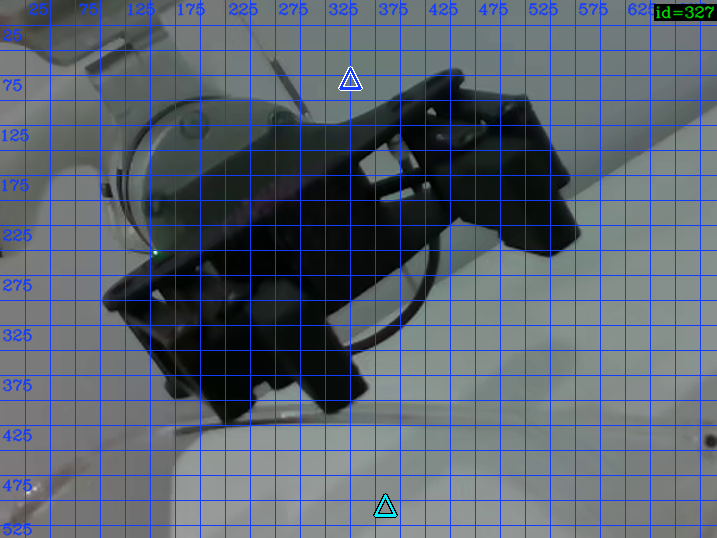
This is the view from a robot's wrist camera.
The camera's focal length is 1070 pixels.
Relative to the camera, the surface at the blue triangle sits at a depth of seventy-one centimetres.
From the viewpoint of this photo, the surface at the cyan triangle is fifty-four centimetres away.
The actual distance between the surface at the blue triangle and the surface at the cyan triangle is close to thirty centimetres.
